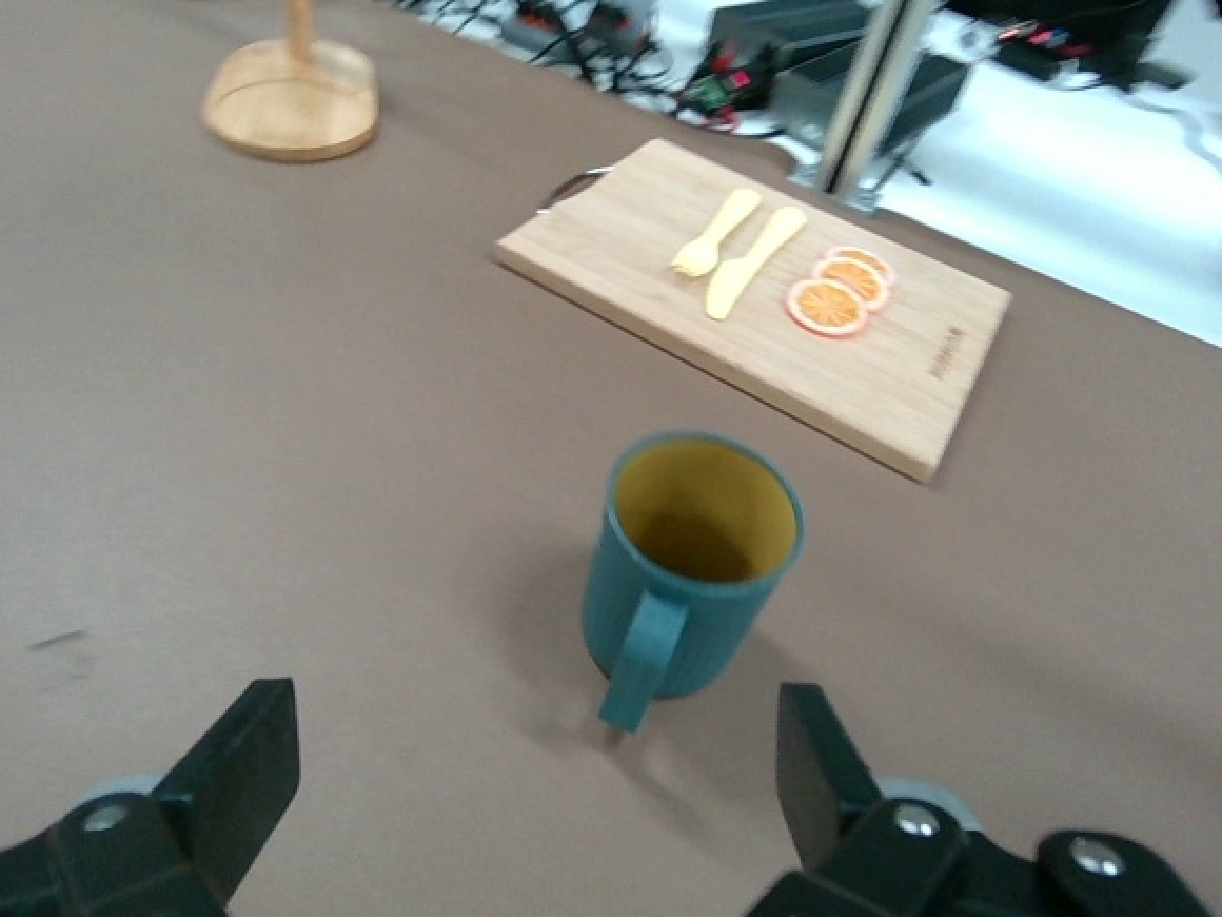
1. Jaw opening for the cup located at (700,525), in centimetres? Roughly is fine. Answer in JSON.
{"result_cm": 7}
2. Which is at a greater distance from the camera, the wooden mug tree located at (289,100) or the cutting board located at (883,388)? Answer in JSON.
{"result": "wooden mug tree"}
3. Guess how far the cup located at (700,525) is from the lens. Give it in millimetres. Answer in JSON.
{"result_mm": 384}
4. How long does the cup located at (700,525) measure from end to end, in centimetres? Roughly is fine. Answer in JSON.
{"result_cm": 12}
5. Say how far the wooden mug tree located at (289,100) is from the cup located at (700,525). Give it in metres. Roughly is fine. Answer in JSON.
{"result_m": 0.55}
